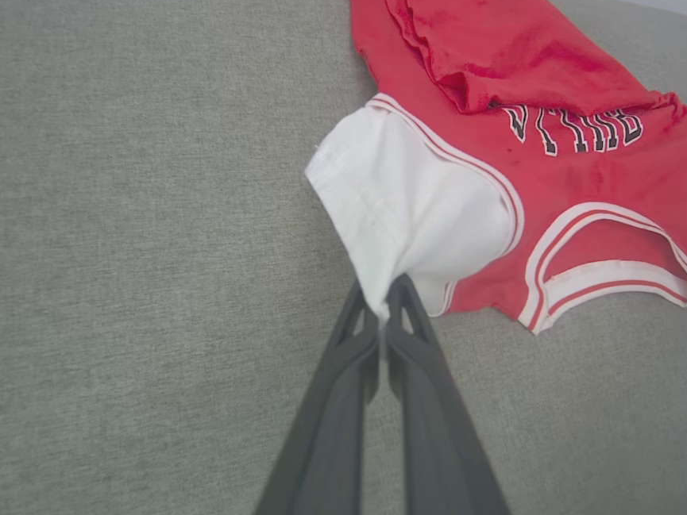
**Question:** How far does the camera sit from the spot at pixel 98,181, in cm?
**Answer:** 21.1 centimeters

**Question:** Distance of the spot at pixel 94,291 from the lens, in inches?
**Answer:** 7.6 inches

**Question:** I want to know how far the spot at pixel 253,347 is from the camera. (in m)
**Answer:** 0.196 meters

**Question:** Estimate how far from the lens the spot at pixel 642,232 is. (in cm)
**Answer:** 25.6 centimeters

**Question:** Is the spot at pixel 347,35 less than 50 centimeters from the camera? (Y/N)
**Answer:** Y

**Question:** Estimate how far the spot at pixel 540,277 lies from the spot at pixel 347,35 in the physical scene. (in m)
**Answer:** 0.217 meters

